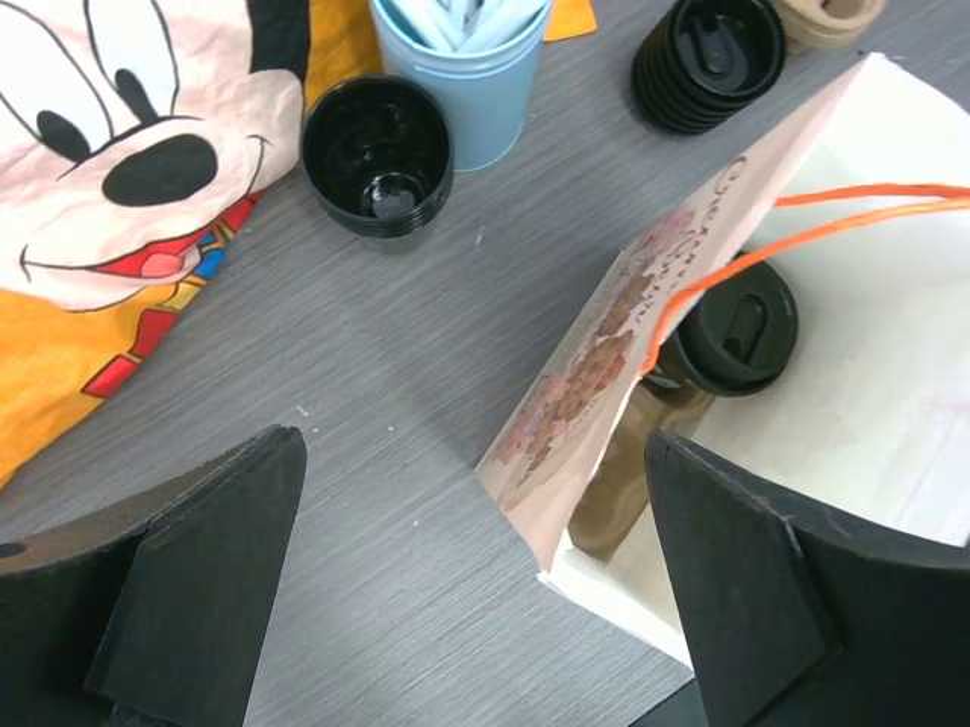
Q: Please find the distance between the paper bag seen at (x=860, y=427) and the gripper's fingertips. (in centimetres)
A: 21.8 centimeters.
